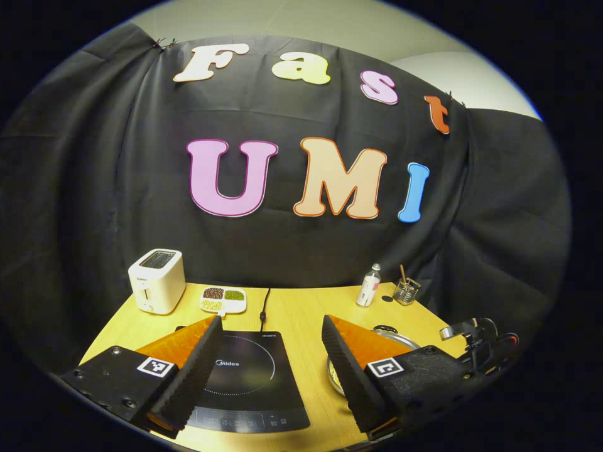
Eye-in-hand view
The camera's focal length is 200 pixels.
Looking through the camera, the spot at pixel [118, 162] is about fifty centimetres away.
The image puts the spot at pixel [418, 128] at a depth of sixty-five centimetres.
Measured point to point, the spot at pixel [303, 102] and the spot at pixel [416, 132] are forty-eight centimetres apart.
